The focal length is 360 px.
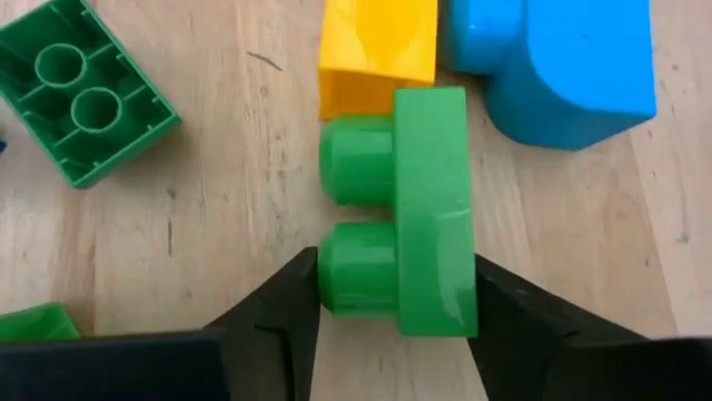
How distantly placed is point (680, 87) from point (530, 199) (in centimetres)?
7.8

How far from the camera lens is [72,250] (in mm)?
108

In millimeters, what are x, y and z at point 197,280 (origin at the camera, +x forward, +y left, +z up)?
(110, 49, -24)

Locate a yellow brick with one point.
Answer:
[376, 45]

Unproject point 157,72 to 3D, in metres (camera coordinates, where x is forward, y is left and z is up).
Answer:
(0.119, 0.067, 0.043)

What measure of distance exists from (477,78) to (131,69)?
11.0 centimetres

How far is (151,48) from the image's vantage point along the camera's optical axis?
4.74 inches

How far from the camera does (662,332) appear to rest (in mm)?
120

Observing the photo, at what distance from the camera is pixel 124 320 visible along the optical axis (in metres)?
0.106

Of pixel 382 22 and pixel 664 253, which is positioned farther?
pixel 664 253

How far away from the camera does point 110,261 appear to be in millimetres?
108

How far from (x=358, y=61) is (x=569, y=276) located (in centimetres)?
9.8

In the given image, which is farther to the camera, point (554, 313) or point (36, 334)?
point (36, 334)

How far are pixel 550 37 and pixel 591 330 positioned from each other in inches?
3.09

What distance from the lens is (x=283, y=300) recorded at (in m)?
0.072

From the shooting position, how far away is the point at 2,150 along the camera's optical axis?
0.363ft

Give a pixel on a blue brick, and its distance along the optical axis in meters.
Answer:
(556,61), 0.098 meters

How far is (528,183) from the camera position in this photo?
12.5cm
